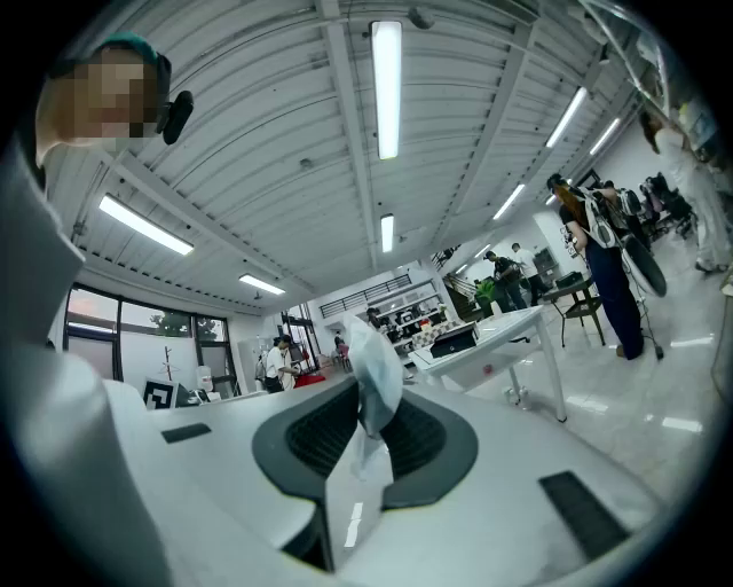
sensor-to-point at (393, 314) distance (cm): 434
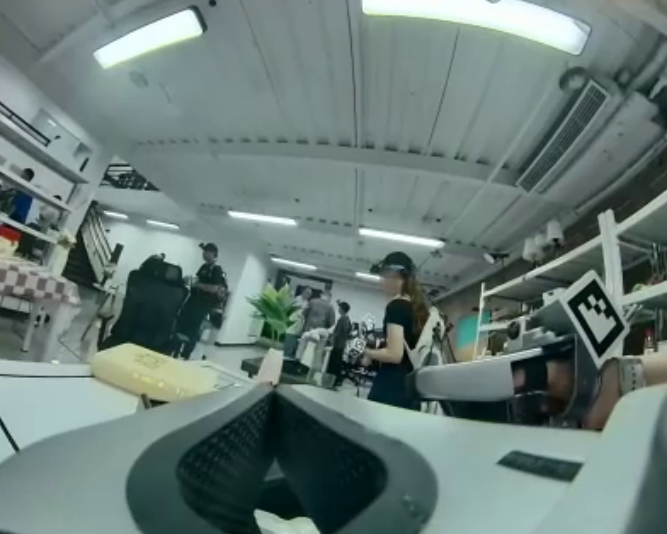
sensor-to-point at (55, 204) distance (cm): 186
